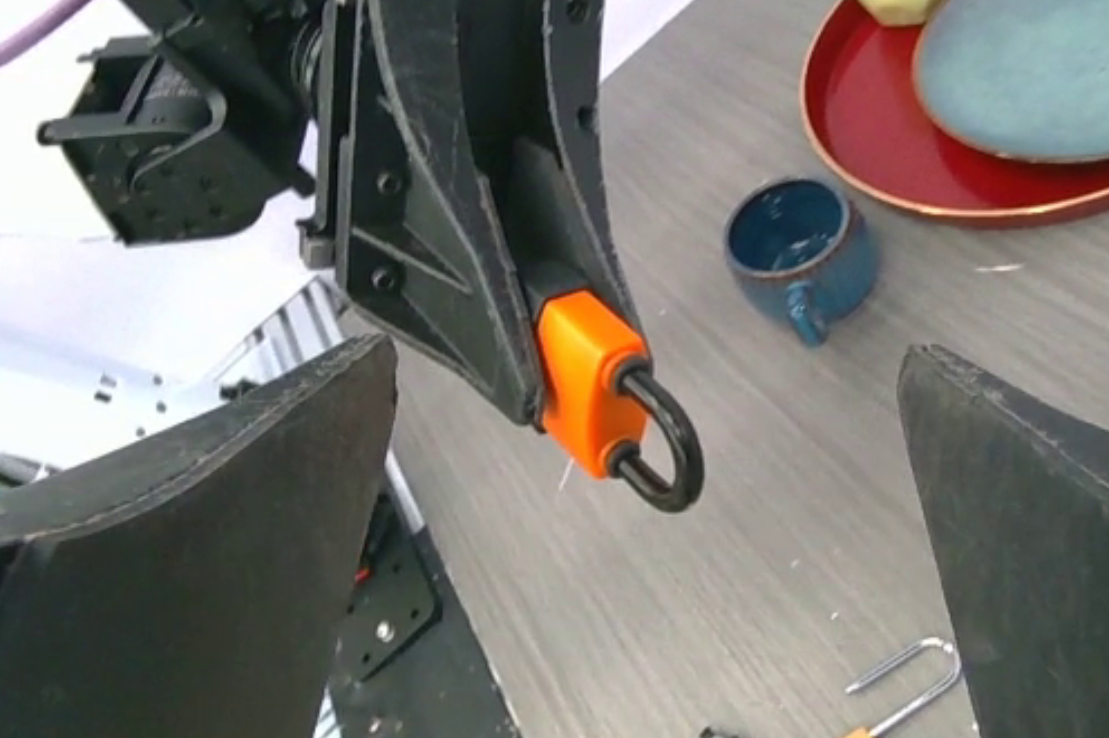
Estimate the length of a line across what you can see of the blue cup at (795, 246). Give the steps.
Physical span ≈ 9.3 cm
Opposite edges: (747, 198), (856, 307)
Span in the image = sqrt((856 - 747)^2 + (307 - 198)^2) = 154 px
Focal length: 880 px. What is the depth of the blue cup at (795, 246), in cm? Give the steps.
Distance from the camera = focal length * physical span / span in the image = 880 * 9.3 / 154 = 53.1 cm
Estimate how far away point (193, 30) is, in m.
0.286
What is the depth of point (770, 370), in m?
0.534
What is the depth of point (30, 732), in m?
0.066
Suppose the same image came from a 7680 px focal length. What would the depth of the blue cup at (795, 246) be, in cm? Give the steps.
Distance from the camera = focal length * physical span / span in the image = 7680 * 9.3 / 154 = 463.8 cm
